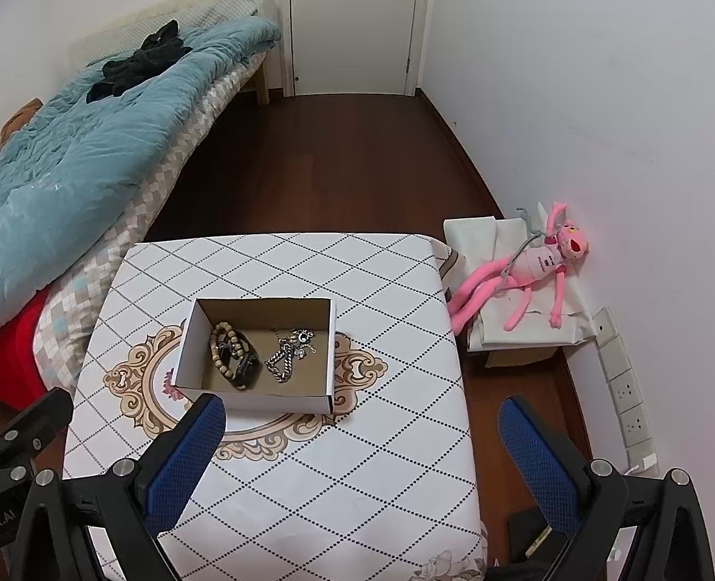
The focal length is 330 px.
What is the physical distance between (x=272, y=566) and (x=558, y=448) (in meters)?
0.347

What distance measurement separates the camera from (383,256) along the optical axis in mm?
518

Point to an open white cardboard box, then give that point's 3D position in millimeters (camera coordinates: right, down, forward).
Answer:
[187,345], at (-200, 63, 346)

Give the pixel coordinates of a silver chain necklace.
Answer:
(286, 353)

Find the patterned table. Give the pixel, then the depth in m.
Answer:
(363, 473), 0.327 m

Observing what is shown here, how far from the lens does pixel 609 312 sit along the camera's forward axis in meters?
0.621

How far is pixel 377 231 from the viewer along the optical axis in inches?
47.27

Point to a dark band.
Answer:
(225, 353)

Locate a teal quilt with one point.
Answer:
(59, 180)

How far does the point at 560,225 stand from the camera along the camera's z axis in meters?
0.742

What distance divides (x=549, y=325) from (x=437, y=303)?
1.517 ft

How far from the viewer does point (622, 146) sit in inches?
19.93

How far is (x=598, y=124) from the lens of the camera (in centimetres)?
56.6

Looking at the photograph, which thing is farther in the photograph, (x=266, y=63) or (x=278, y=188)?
(x=266, y=63)

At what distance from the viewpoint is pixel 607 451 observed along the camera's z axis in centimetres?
57.1

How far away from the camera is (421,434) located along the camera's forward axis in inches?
13.97

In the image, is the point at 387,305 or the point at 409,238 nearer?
the point at 387,305

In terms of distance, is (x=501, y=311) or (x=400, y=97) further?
(x=400, y=97)

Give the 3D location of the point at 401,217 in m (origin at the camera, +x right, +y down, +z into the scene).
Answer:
(0.171, -0.285, 1.253)

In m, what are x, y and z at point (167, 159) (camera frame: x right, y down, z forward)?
(-0.498, -0.349, 0.711)

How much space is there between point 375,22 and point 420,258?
1.981 meters

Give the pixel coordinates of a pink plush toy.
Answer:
[528, 266]

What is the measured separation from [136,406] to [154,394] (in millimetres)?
34
